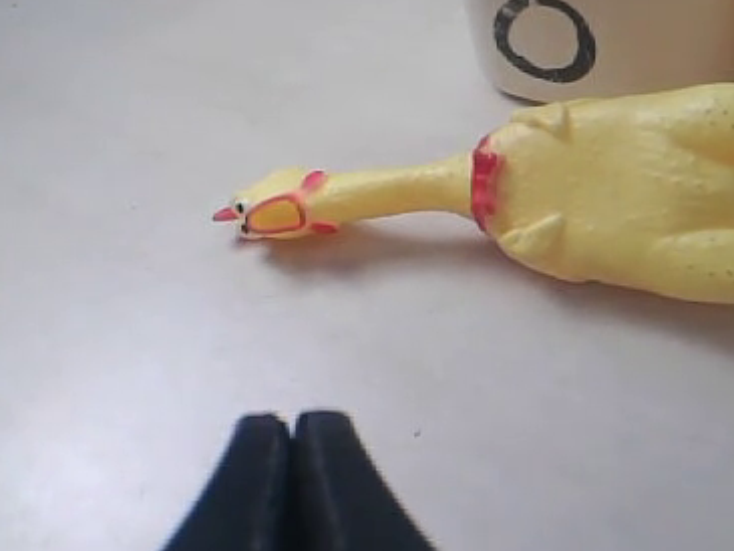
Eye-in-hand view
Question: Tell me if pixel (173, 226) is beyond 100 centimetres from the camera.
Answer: no

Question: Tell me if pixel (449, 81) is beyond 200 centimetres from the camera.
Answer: no

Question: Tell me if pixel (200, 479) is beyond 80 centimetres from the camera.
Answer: no

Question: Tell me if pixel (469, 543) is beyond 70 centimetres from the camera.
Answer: no

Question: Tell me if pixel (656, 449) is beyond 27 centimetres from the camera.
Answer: yes

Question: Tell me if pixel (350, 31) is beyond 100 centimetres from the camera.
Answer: no

